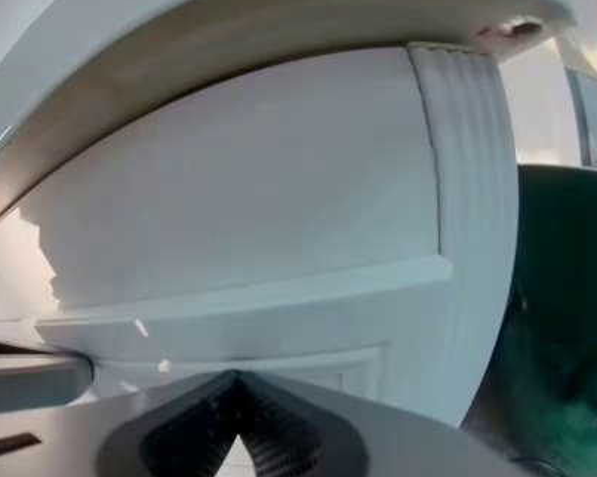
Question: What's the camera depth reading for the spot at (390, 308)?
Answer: ~100 mm.

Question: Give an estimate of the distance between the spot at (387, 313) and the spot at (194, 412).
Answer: ~91 mm.

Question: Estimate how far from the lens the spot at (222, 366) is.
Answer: ~97 mm.

